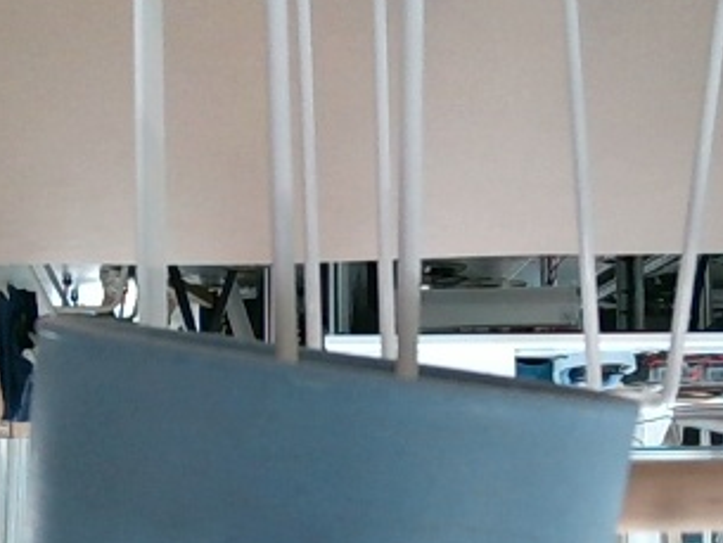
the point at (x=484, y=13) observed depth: 14.5 in
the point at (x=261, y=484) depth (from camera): 3.6 in
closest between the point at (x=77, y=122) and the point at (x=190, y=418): the point at (x=190, y=418)
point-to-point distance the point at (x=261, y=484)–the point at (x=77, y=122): 16.7 in
